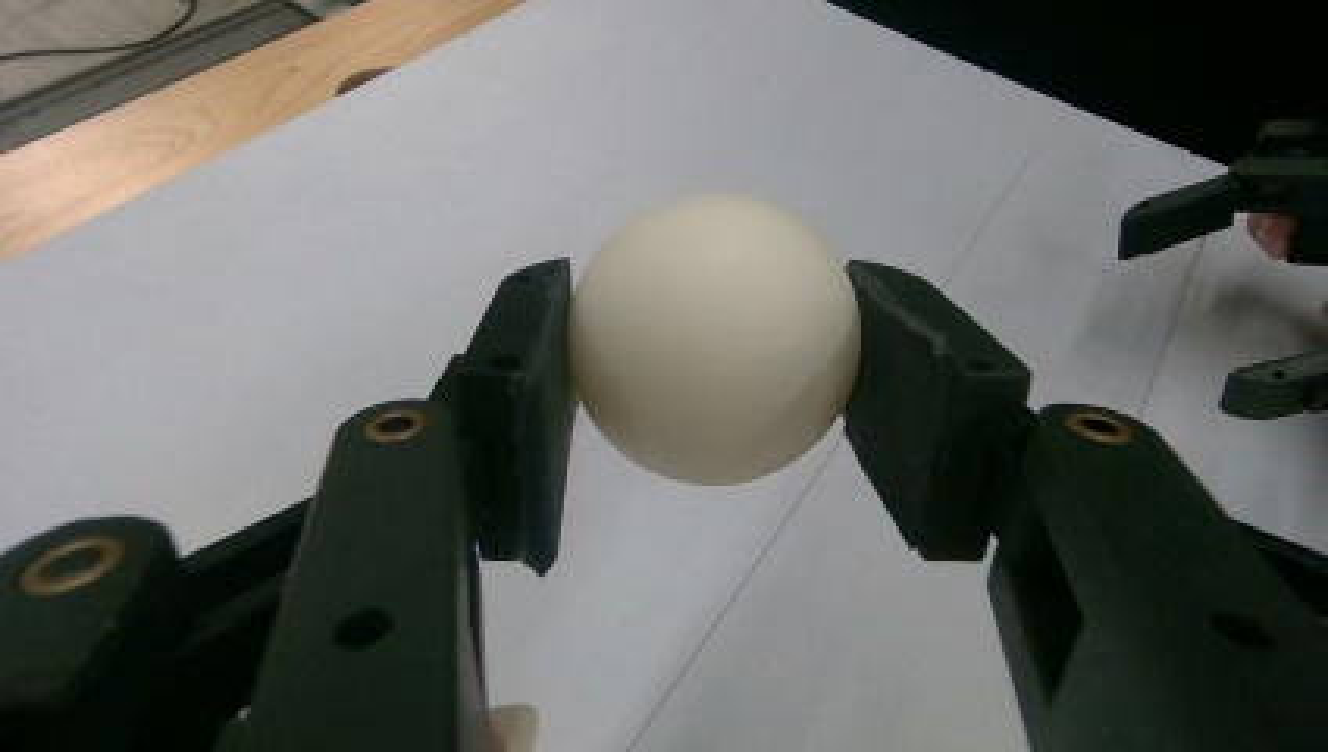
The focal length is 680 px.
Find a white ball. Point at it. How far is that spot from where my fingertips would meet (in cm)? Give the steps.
Where the fingertips would meet: pixel (693, 346), depth ≈ 10.8 cm
White ball: pixel (712, 330), depth ≈ 9.2 cm
Forward = object depth - fingertip depth = 9.2 - 10.8 = -1.6 cm
Right of the fingertips ≈ 0.2 cm
Down from the fingertips ≈ -0.2 cm
Total distance = sqrt(forward^2 + right^2 + down^2) = sqrt((-1.6)^2 + 0.2^2 + (-0.2)^2) = 1.6 cm
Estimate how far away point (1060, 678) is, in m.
0.067
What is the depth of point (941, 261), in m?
0.318
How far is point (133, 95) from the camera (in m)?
1.414
